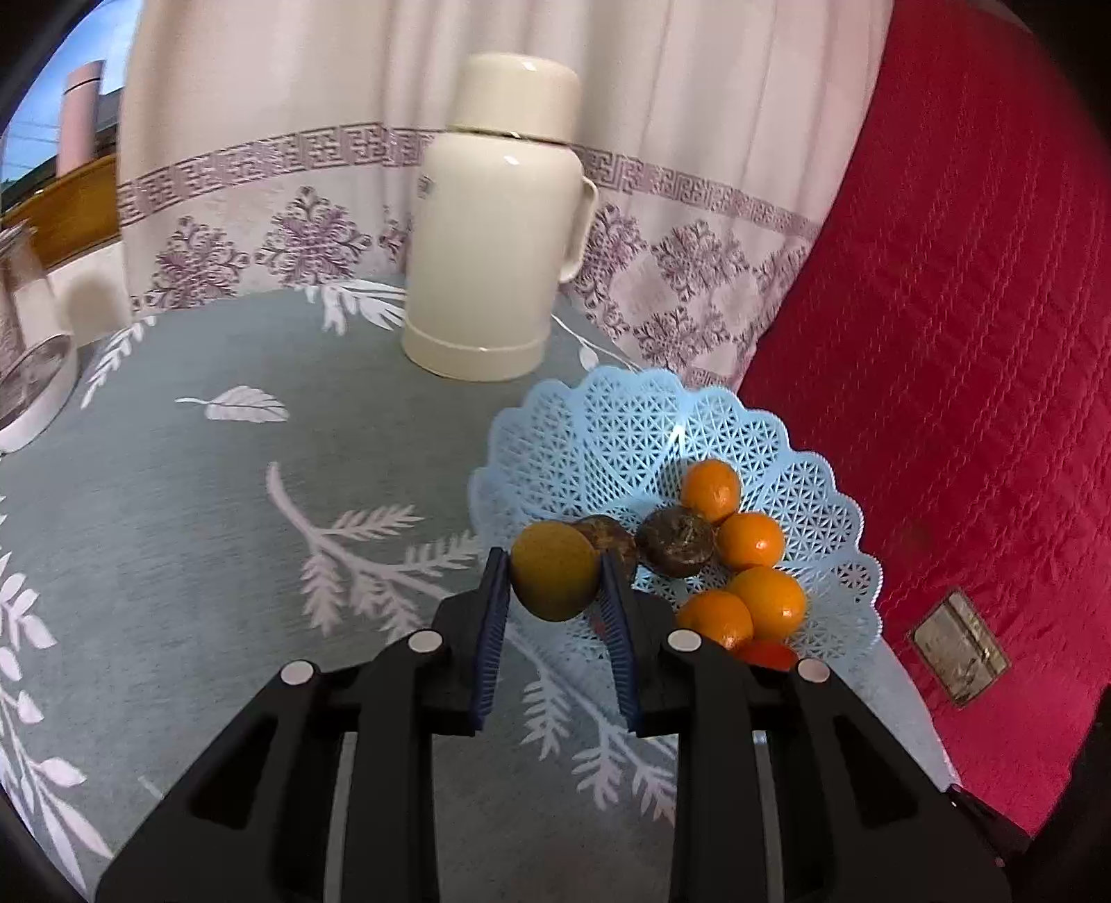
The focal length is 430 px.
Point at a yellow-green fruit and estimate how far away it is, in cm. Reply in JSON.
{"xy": [553, 562], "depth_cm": 11.1}
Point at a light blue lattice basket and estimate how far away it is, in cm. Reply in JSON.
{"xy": [611, 446], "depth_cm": 25.7}
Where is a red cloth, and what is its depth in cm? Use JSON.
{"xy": [900, 337], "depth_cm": 65.0}
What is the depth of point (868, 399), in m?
0.73
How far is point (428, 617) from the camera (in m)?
0.17
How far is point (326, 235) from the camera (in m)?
0.39
